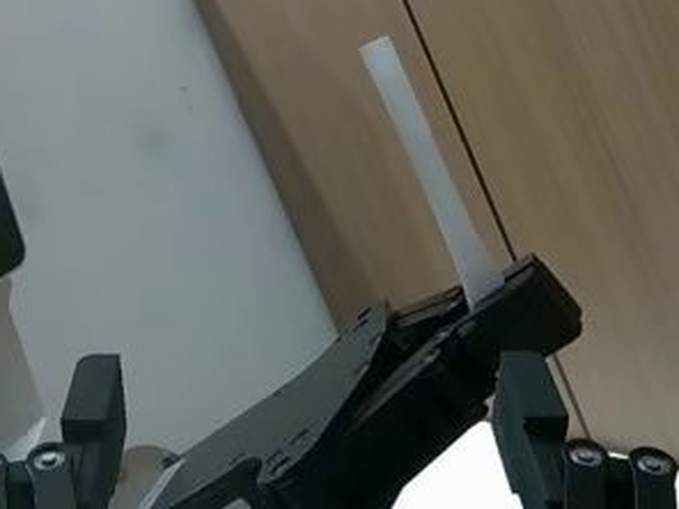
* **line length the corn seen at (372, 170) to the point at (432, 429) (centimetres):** Corn not visible
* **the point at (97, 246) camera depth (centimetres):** 86
